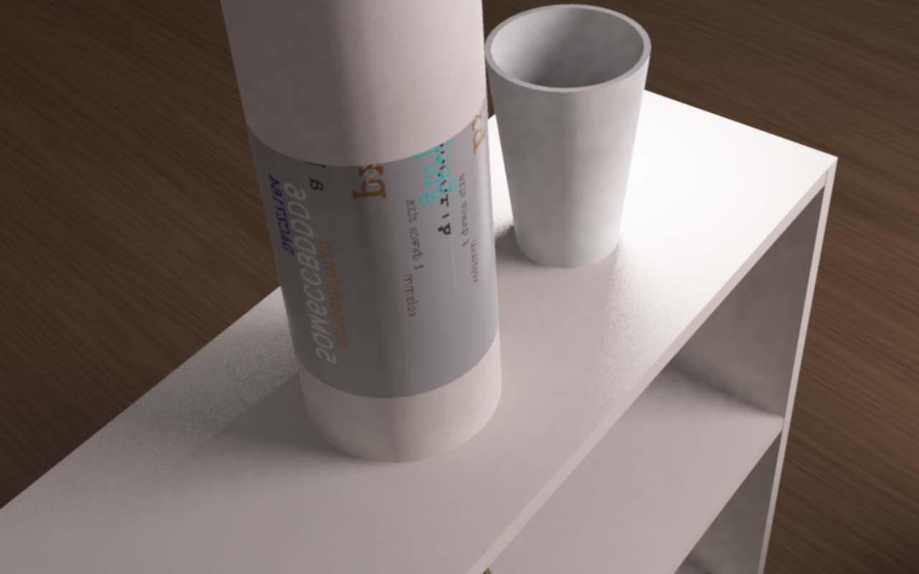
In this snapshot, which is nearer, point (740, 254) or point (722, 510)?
point (740, 254)

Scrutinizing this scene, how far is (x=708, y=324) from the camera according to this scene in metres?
0.778

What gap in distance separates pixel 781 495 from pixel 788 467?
3.1cm

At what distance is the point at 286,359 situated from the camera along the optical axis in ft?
1.868

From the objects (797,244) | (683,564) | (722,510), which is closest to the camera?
(797,244)

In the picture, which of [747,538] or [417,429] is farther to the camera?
[747,538]

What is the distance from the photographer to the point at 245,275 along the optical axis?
1236 mm

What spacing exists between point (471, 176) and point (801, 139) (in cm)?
98.5

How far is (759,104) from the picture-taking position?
140.4 cm

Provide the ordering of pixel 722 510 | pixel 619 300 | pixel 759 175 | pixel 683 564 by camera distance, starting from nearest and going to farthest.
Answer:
pixel 619 300 → pixel 759 175 → pixel 722 510 → pixel 683 564

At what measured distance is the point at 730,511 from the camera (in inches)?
34.38

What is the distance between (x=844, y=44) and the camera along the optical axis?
148.7 centimetres

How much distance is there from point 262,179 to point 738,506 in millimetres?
531

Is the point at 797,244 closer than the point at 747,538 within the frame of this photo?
Yes

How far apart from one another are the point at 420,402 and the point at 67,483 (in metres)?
0.156

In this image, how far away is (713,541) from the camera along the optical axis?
0.907 metres

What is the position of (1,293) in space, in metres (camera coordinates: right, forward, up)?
(-0.459, 1.238, -0.007)

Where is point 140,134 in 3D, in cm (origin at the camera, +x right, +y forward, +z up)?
(-37.0, 143.3, 17.7)

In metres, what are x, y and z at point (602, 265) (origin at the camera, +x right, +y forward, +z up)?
(0.070, 0.605, 0.011)

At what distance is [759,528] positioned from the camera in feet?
2.834

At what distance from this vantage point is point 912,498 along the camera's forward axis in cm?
98.5

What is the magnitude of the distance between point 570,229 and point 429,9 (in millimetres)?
215

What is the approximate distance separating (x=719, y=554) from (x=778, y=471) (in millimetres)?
116
